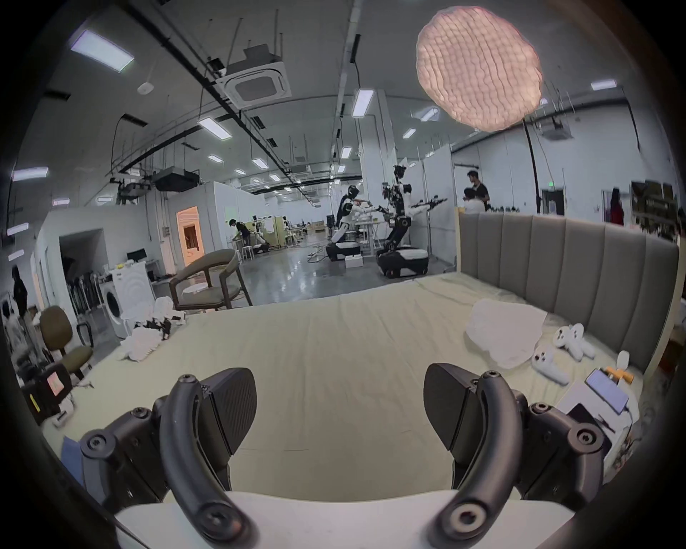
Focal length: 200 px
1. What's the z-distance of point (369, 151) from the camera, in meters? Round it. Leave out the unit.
5.3
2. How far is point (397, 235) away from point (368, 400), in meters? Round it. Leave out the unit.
2.5
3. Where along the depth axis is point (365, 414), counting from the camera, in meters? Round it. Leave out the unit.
0.4
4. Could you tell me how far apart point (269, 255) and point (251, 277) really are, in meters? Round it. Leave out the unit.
2.4
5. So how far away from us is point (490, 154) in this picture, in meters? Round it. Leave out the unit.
5.2
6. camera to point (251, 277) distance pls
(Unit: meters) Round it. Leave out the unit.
4.1
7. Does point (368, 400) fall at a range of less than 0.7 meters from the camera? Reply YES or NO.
YES.
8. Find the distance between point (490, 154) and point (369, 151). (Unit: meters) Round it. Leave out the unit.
4.6
